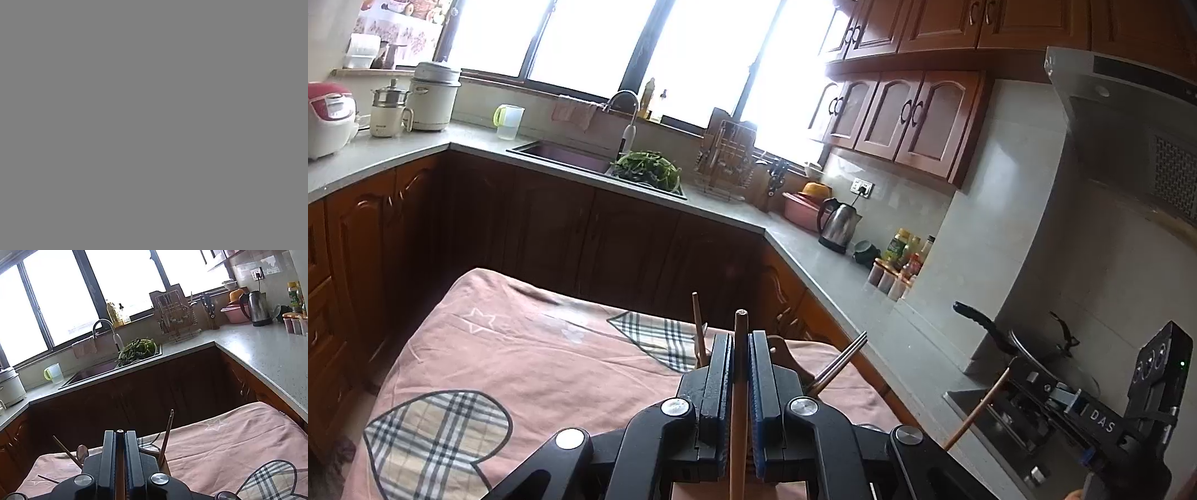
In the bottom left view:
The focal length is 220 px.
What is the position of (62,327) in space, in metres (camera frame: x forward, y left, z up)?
(2.070, 0.924, 0.492)

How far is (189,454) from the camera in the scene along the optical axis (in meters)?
0.520

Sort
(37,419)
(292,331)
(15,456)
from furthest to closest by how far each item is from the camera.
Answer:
(37,419) → (15,456) → (292,331)

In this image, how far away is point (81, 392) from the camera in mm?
1436

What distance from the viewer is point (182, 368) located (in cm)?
137.4

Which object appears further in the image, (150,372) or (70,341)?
(70,341)

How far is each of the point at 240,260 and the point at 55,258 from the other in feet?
5.804

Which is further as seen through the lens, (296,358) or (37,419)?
(37,419)

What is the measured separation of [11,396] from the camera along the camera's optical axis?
1.514 metres

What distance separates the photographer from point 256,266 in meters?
1.366

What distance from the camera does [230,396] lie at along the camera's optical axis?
127.9cm

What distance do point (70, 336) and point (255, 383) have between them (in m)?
1.846

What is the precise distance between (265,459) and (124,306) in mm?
1848

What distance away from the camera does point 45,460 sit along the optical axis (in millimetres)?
667

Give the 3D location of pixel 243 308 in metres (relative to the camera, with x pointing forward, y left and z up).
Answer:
(1.347, -0.612, 0.440)

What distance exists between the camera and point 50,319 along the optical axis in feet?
6.705

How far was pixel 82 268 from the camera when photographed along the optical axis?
74.04 inches

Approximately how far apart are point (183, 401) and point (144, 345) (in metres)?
0.493

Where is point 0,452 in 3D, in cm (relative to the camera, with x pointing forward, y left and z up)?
(105.0, 92.9, -49.1)

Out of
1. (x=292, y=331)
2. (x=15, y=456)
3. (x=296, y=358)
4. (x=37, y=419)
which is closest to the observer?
(x=296, y=358)

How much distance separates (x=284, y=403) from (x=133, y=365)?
3.321 feet

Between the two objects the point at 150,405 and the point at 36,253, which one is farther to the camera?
the point at 36,253

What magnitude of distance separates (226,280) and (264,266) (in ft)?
1.762
